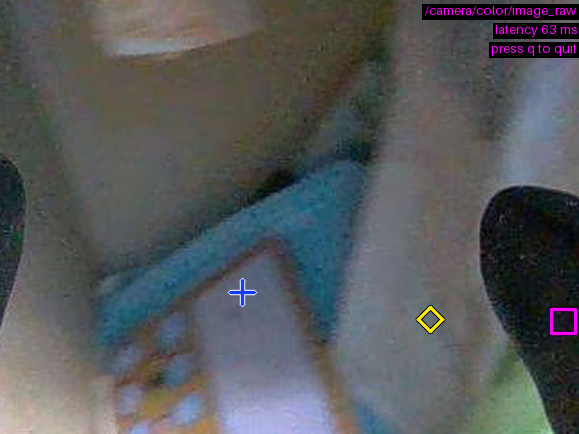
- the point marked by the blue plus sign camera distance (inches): 26
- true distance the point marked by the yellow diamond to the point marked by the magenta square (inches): 17
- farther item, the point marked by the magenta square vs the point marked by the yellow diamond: point marked by the yellow diamond
